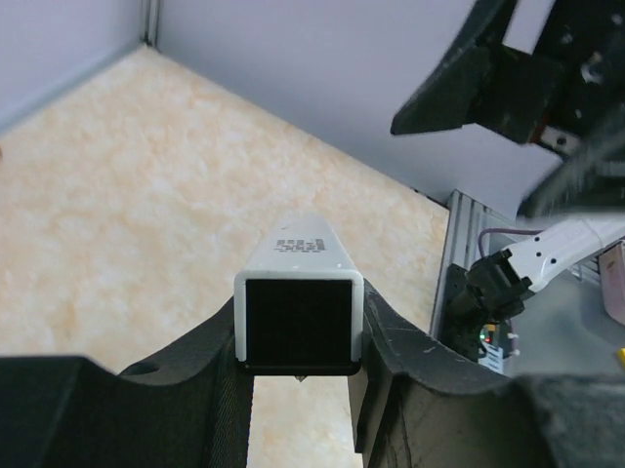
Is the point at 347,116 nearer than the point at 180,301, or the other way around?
the point at 180,301

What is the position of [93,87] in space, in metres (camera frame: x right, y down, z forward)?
(-0.380, -0.255, 0.723)

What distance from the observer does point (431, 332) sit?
2.185 feet

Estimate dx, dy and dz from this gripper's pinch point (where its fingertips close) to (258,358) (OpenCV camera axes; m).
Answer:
(-0.011, 0.009, -0.053)

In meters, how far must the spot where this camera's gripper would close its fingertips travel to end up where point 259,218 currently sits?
0.54

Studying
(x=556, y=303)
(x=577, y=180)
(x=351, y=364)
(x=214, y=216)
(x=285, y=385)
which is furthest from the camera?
(x=556, y=303)

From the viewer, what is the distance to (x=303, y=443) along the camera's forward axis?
0.50m

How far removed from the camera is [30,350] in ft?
1.50

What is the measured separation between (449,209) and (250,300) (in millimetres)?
843

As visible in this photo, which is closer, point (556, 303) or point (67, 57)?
point (67, 57)

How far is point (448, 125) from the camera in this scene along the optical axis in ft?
0.87

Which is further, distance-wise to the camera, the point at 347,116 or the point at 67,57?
the point at 347,116

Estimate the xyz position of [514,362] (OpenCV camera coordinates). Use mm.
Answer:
(328, 209, 686)

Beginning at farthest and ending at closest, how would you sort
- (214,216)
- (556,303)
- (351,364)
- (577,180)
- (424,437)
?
(556,303) > (214,216) > (577,180) > (351,364) > (424,437)

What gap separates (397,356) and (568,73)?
22.6cm

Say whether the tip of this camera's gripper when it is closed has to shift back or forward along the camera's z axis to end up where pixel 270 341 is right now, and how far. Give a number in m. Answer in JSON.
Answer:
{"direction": "back", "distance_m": 0.053}

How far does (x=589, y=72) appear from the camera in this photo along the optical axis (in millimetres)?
226

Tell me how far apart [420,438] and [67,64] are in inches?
32.90

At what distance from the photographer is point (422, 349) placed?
9.5 cm

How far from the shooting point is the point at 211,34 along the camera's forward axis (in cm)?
84.9

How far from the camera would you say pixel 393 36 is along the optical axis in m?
0.74

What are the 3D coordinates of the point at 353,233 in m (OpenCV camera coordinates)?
(0.070, -0.001, 0.735)

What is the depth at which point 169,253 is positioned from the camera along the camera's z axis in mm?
587

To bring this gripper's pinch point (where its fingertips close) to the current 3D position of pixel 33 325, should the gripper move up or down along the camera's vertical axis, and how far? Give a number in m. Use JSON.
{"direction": "down", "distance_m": 0.085}

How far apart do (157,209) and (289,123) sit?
0.35 metres

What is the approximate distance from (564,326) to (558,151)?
654 mm

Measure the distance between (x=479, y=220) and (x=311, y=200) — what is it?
1.233 ft
